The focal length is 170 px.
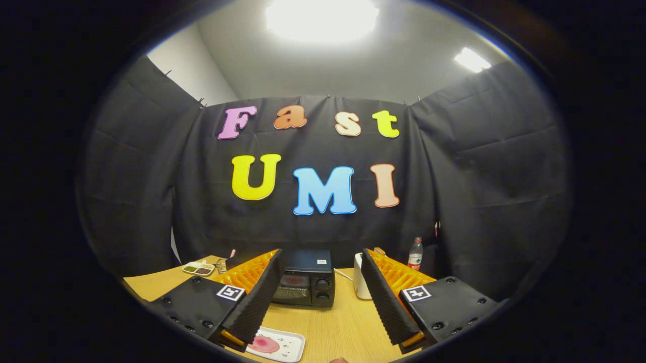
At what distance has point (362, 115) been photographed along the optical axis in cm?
110.7

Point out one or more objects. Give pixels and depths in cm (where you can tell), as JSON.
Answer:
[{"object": "small divided dish", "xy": [198, 268]}, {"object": "wooden table", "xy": [333, 322]}, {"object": "white tray", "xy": [287, 348]}, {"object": "white appliance", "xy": [360, 282], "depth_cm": 46.4}, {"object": "red label", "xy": [415, 266]}, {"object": "black toaster oven", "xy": [307, 279], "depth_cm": 38.9}]

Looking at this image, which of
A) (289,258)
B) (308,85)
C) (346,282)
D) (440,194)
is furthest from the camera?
(308,85)

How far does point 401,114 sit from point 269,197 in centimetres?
121.5

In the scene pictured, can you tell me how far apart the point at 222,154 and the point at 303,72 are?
1621 millimetres

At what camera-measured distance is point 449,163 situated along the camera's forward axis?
0.77 meters

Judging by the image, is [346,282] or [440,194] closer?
[346,282]

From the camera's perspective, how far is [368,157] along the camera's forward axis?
1.03 meters

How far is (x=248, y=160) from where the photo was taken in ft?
3.19

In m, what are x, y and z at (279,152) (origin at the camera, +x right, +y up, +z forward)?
(-0.300, 0.265, 1.003)

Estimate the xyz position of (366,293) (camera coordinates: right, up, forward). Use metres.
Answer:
(0.134, -0.408, 0.437)

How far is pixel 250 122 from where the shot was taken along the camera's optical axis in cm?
104.2

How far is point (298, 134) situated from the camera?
1041 mm

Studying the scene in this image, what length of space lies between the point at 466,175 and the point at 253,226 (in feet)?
4.12

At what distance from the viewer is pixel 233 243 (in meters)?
0.85

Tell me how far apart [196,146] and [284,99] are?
32.09 inches

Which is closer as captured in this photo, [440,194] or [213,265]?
[213,265]

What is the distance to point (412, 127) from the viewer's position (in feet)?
3.46
